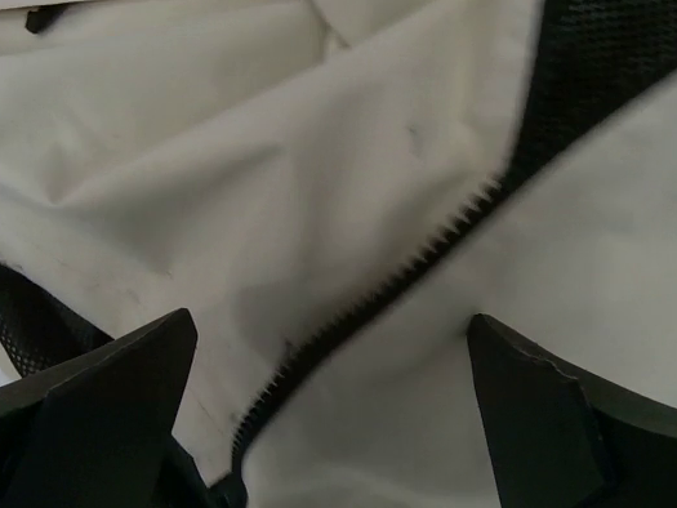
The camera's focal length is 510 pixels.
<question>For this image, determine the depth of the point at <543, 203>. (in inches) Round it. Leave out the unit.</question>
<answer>5</answer>
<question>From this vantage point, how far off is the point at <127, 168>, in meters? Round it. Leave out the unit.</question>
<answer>0.16</answer>
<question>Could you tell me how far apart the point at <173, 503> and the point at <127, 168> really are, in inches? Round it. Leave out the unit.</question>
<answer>5</answer>
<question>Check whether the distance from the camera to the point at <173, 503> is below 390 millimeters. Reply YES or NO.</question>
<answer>YES</answer>
